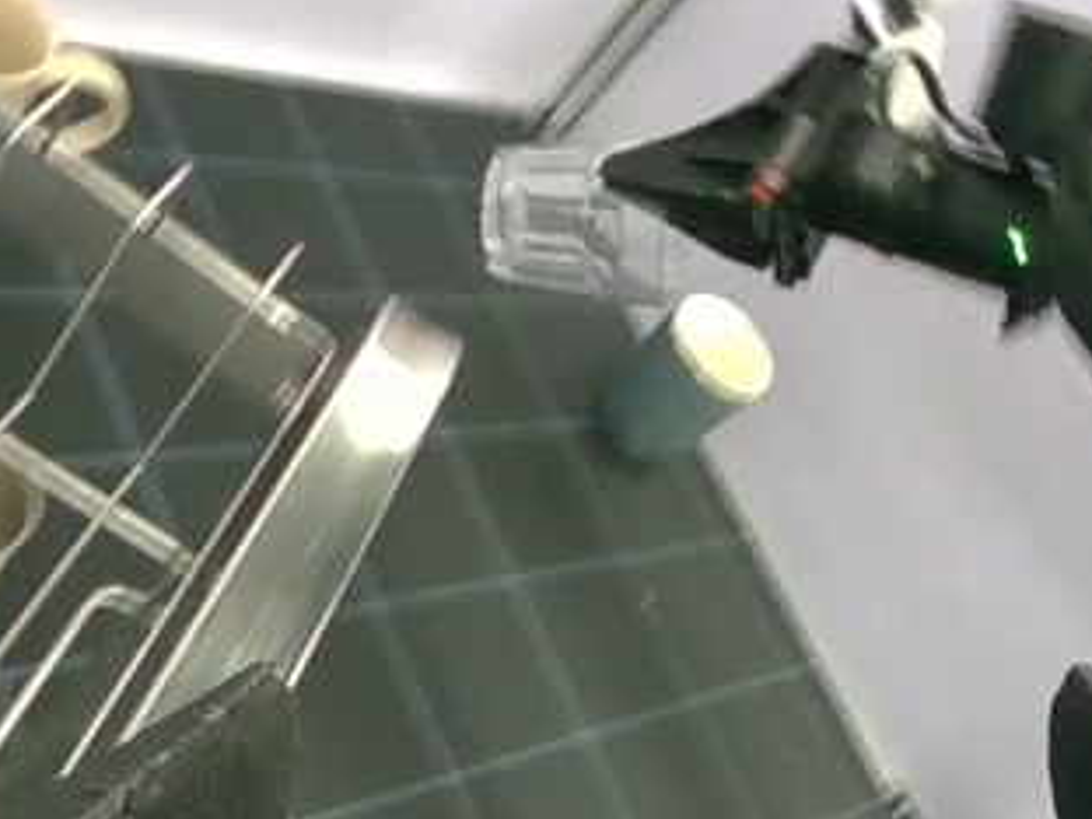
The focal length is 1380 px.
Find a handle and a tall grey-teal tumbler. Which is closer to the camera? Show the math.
Handle: at (110, 82), depth ≈ 69.6 cm
Tall grey-teal tumbler: at (701, 369), depth ≈ 92.8 cm
Depths: 69.6 < 92.8
Answer: handle
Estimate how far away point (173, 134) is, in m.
0.876
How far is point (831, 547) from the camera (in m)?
1.089
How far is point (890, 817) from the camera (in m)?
0.990
